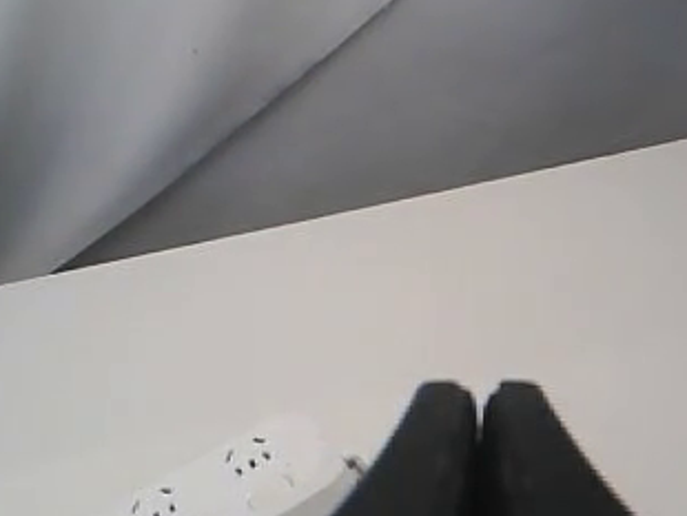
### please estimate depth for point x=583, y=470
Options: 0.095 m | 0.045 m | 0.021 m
0.095 m

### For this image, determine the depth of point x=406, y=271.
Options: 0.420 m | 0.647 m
0.647 m

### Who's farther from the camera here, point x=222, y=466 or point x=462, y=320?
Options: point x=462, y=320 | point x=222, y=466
point x=462, y=320

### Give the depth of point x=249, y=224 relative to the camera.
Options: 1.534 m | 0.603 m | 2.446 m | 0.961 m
0.961 m

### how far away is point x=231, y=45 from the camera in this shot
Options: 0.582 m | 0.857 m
0.857 m

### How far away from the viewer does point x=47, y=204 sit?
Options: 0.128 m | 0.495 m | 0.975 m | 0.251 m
0.975 m

